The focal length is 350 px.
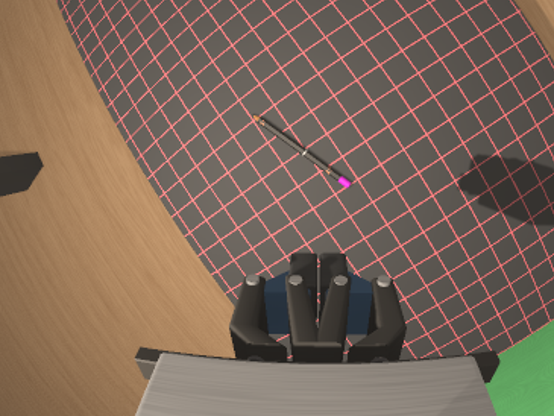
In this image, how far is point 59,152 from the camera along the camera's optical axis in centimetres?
130.5

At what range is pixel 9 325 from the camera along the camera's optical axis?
68.42 inches

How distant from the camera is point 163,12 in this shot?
406 millimetres

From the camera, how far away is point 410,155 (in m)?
0.368

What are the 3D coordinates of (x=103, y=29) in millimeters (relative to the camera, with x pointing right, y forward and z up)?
(-265, 434, 261)

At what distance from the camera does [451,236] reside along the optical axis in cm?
37.3

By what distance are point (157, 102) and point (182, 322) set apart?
3.510 ft

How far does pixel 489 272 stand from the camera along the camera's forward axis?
1.209 feet

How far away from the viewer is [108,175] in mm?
1252

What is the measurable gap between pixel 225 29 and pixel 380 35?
187 mm

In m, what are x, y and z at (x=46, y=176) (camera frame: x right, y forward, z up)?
(-1.054, 1.356, 0.135)

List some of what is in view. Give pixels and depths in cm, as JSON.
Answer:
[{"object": "pencil", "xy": [302, 151], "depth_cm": 39.0}]

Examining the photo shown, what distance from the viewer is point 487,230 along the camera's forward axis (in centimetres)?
36.0
